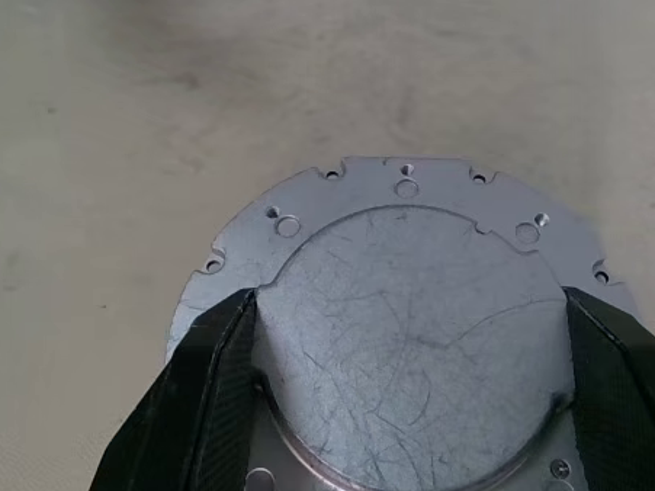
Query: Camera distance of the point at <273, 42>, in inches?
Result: Looks like 7.6 inches.
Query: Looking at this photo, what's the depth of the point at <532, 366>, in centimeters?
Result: The point at <532, 366> sits about 9.5 centimeters away.
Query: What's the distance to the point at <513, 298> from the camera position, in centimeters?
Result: 10.0 centimeters.
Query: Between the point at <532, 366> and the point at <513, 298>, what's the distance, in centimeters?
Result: My estimate is 1.2 centimeters.
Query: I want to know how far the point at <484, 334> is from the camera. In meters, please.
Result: I'd say 0.097 meters.
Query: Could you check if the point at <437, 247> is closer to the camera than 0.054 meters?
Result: no
